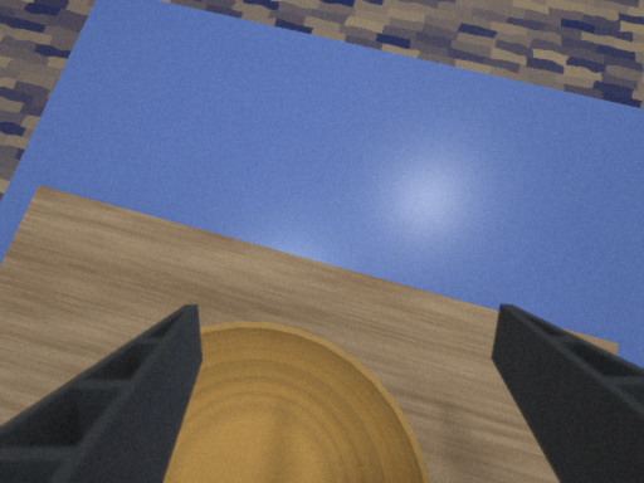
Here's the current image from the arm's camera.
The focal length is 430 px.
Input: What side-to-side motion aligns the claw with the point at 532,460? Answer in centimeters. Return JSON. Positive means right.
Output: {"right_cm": 11.6}
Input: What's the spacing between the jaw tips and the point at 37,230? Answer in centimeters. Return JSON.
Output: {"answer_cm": 25.5}
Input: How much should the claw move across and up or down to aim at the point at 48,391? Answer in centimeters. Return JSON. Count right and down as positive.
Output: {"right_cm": -16.2, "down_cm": 10.9}
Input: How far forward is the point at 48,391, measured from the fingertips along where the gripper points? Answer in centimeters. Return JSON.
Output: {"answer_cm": 12.1}
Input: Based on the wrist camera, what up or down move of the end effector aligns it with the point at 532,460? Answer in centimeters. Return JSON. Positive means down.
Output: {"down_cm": 14.2}
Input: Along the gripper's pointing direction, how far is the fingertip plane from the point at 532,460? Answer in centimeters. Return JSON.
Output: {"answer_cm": 9.5}
